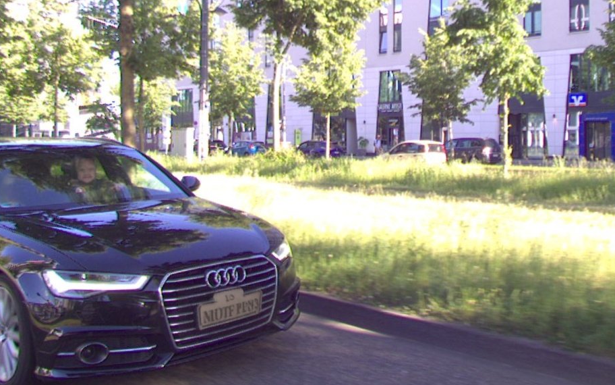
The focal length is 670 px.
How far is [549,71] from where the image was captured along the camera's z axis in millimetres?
17168

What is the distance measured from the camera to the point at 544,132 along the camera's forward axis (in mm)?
43985

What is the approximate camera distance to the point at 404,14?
5231 cm

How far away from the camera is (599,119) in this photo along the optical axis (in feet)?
133

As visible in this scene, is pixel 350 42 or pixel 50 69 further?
pixel 50 69

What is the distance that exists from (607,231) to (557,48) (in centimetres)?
3689

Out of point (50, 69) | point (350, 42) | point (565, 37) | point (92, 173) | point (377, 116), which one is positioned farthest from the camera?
point (377, 116)

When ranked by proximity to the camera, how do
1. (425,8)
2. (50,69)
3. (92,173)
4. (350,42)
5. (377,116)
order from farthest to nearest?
(377,116)
(425,8)
(50,69)
(350,42)
(92,173)

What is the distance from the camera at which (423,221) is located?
11005mm

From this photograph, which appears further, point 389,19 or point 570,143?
point 389,19

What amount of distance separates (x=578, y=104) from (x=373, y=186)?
28650 millimetres

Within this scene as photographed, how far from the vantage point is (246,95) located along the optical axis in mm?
46338

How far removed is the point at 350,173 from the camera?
20.4 metres

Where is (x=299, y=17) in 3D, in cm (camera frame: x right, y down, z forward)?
(-26, -623, 2438)

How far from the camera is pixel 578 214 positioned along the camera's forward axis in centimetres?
1188

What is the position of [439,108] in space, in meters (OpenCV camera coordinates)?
(6.62, -4.07, 32.95)

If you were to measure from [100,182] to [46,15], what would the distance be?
123 ft

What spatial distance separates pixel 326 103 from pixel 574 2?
17.9 m

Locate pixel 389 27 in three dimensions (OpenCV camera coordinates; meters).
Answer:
(6.72, -13.04, 53.57)

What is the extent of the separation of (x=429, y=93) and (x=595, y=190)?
18.9 m

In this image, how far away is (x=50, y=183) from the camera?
263 inches

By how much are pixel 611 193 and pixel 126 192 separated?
37.1ft

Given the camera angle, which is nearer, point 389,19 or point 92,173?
point 92,173
